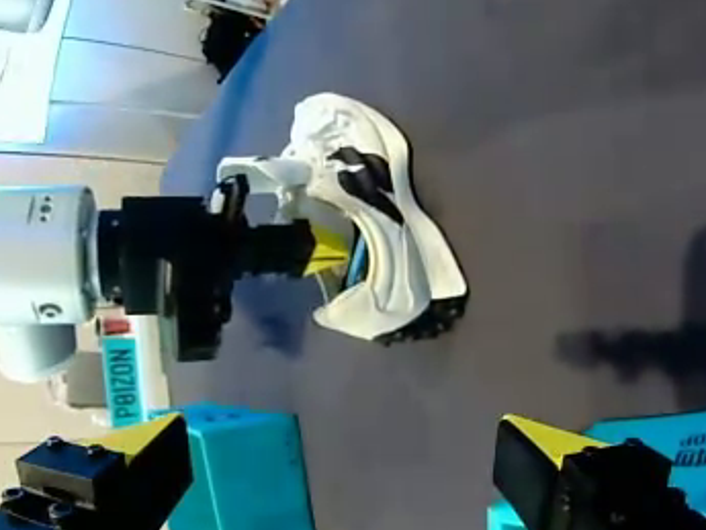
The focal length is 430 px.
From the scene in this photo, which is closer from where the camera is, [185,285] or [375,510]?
[185,285]

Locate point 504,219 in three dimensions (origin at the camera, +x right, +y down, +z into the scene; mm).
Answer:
(122, -36, 333)

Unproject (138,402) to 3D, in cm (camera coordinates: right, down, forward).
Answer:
(-94.7, 61.1, 168.1)

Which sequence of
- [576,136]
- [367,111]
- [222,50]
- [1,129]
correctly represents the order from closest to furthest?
1. [576,136]
2. [367,111]
3. [1,129]
4. [222,50]

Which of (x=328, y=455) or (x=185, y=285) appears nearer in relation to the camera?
(x=185, y=285)

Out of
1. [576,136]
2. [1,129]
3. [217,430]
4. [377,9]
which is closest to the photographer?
[576,136]

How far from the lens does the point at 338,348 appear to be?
1.647 ft

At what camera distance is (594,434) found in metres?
0.250

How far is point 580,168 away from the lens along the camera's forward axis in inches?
11.03

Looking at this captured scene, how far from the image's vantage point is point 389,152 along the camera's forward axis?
39.9 cm

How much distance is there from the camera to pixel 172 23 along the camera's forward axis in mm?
2390

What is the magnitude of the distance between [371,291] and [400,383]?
5.66 inches

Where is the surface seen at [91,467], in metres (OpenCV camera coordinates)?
(-0.049, 0.039, 0.064)

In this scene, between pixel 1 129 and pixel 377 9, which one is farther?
pixel 1 129

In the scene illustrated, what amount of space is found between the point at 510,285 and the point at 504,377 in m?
0.075

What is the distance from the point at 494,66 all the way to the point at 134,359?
1.844 metres

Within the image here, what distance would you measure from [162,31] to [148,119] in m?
0.701

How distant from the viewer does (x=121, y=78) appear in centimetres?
215.5

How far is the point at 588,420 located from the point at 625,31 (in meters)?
0.288

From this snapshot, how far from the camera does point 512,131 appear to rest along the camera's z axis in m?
0.325

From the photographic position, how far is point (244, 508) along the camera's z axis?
0.486 m

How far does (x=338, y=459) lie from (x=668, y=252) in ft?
1.412

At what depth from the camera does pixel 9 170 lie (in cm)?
168.0
